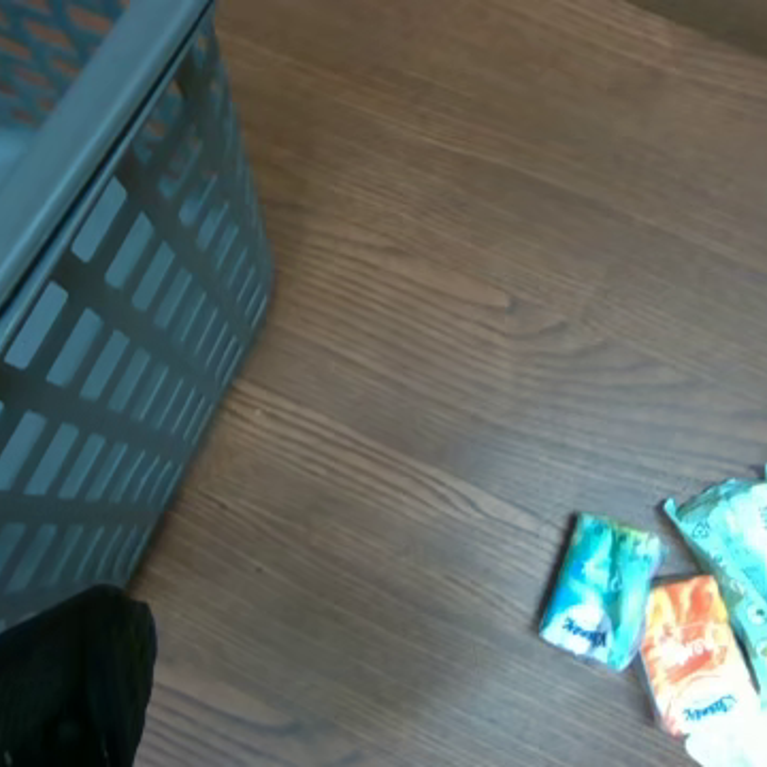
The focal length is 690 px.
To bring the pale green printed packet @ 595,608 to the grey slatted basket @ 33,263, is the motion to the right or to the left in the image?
Left
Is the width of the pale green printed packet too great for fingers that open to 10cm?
No
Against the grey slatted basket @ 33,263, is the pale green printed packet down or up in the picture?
Down
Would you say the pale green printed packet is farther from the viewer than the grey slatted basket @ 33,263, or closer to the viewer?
Farther
